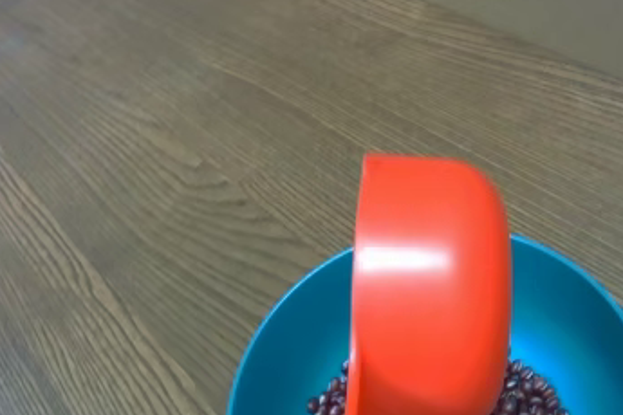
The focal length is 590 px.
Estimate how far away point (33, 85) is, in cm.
61.7
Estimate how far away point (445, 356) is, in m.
0.102
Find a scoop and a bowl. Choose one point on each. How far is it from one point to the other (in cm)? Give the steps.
Scoop: at (432, 237), depth ≈ 10.3 cm
Bowl: at (576, 341), depth ≈ 25.8 cm
Offset across the image ≈ 8.7 cm
Depth offset = 25.8 - 10.3 = 15.5 cm
Total distance = √(offset across the image² + depth offset²) = √(8.7² + 15.5²) = 17.8 cm
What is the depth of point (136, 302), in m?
0.424
